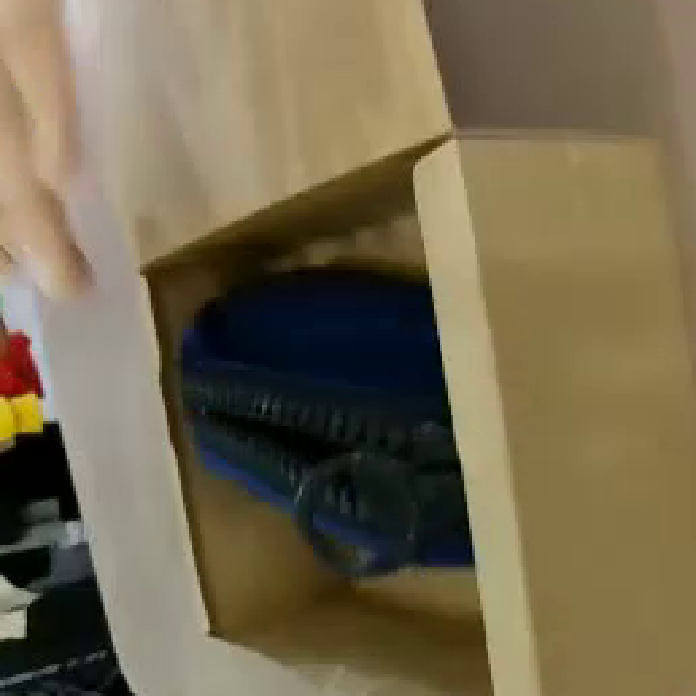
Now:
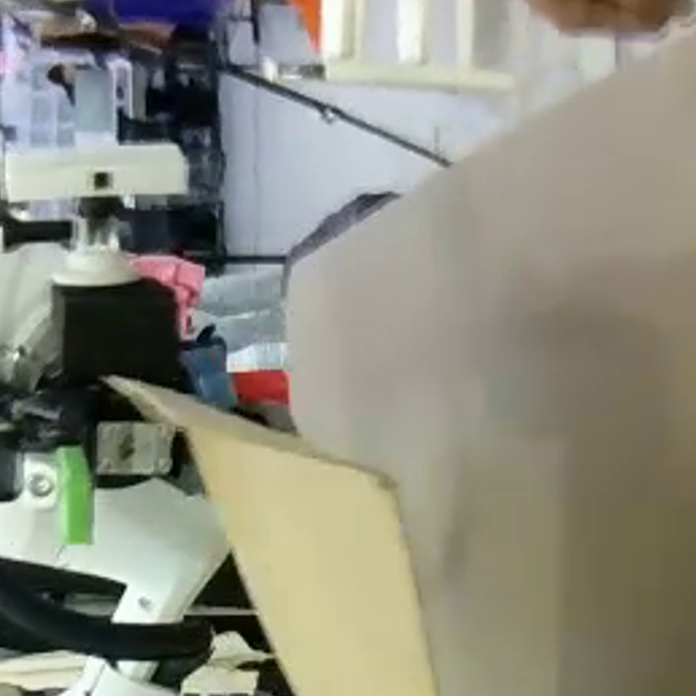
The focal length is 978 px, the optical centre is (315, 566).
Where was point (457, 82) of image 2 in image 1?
hidden
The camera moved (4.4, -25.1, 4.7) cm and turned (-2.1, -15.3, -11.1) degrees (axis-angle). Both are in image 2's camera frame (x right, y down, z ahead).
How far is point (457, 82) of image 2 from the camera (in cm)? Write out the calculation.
In image 1: hidden, so can't triangulate
Depth ≈ 221.9 cm
